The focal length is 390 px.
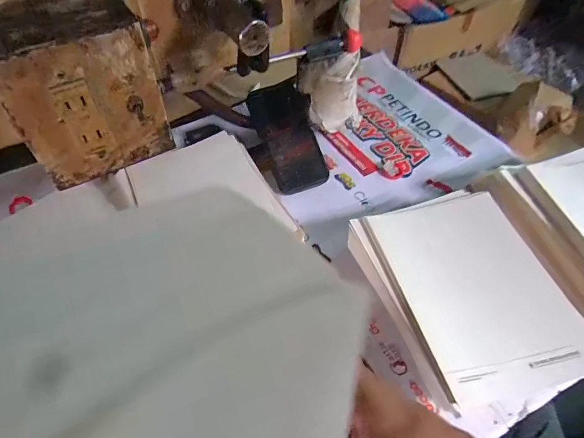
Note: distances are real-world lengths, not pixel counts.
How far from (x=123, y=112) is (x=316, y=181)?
1.093ft

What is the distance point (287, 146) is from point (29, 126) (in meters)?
0.366

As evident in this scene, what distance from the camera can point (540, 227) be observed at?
19.28 inches

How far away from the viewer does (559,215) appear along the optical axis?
479mm

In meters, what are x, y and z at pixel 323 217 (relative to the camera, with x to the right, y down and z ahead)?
(0.045, -0.003, 0.575)

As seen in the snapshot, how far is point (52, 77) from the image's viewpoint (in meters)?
0.285

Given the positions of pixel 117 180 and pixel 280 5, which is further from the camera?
pixel 117 180

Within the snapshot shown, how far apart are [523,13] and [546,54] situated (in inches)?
8.73

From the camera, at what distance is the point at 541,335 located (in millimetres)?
439

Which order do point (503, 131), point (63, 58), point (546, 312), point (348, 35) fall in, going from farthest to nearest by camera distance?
point (503, 131), point (348, 35), point (546, 312), point (63, 58)

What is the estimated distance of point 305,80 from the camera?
596 mm

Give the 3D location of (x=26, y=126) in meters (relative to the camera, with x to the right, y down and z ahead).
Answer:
(-0.218, -0.076, 0.302)

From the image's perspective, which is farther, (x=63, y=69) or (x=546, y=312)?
(x=546, y=312)

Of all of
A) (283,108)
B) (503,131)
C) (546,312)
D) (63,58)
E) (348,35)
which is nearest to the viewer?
(63,58)

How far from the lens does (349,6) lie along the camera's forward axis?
0.498 metres

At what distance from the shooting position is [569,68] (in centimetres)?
179.1

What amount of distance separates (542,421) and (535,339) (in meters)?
0.179

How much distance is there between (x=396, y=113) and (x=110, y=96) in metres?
0.542

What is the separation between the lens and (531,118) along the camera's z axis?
1558mm

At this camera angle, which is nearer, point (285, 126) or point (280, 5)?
point (280, 5)

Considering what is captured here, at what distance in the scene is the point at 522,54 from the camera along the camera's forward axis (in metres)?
1.903

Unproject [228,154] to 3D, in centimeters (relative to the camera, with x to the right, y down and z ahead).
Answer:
(-9.2, -9.2, 55.1)

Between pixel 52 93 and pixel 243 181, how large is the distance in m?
0.263
